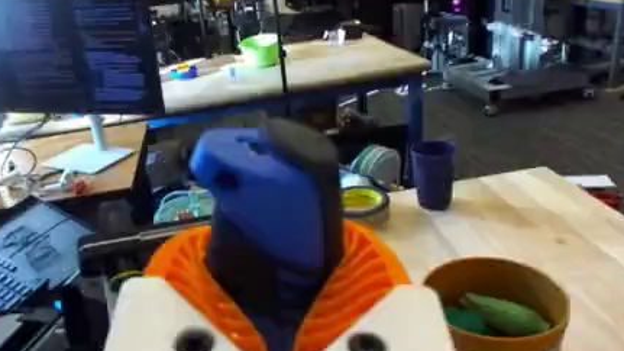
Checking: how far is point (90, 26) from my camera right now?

1.3 meters.

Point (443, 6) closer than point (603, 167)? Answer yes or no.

No.

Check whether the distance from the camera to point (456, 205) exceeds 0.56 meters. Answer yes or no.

Yes.

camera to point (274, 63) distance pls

About 2.4 meters.

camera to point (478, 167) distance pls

Its depth is about 3.0 meters.

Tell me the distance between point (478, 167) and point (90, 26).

roughly 2.2 meters

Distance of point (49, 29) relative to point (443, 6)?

Looks like 3.8 meters.

